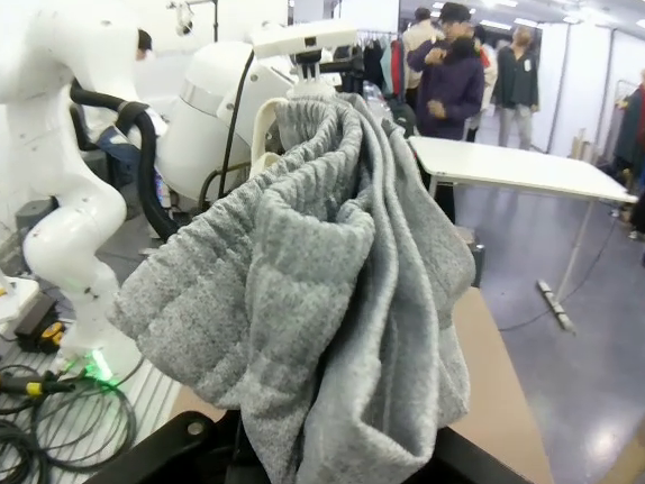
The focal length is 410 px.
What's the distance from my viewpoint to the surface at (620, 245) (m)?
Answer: Maybe 2.935 metres.
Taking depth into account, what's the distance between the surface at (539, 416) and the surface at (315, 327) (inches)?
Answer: It comes to 73.6 inches.
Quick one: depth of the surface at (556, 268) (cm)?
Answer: About 257.9 centimetres.
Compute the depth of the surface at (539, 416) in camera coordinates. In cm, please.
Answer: The depth is 151.1 centimetres.
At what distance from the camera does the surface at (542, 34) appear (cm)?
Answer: Maybe 504.3 centimetres.
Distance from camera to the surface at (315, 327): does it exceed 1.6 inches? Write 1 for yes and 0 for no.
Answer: 1
